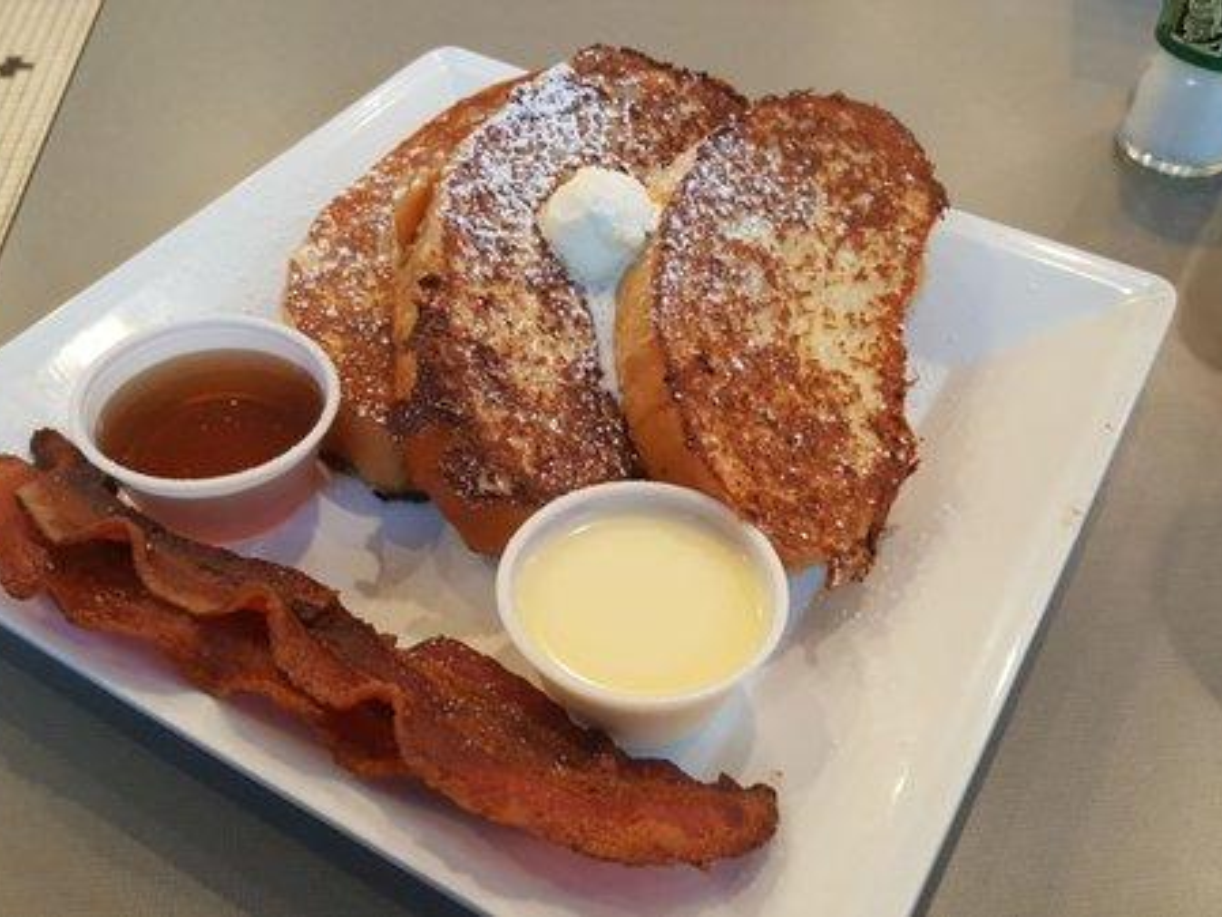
Q: What's the distance from my viewpoint to the french toast slice near [523, 297]? Roughly is fine.
A: approx. 16 in
Q: How far is the french toast slice near [523, 297] from the crispy bacon strip near [347, 676]? Roughly is fine.
A: approx. 5 in
Q: What's the distance from my viewpoint to the crispy bacon strip near [347, 676]? Roughly is fine.
A: approx. 13 in
